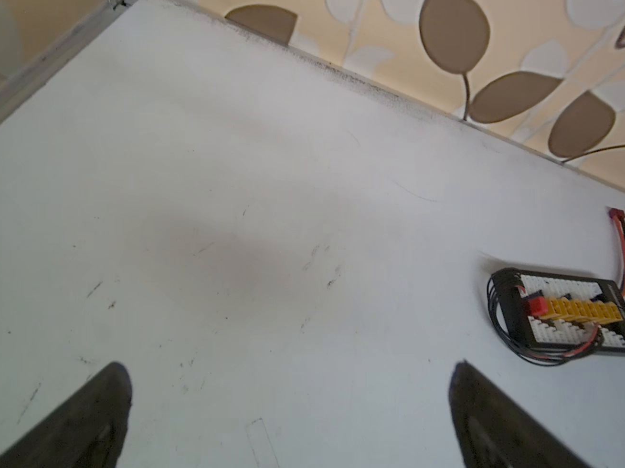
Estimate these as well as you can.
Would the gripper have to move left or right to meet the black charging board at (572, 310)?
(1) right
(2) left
1
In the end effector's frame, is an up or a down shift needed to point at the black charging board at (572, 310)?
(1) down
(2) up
1
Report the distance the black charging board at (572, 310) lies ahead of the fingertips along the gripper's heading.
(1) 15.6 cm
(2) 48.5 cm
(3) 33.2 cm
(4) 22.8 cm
1
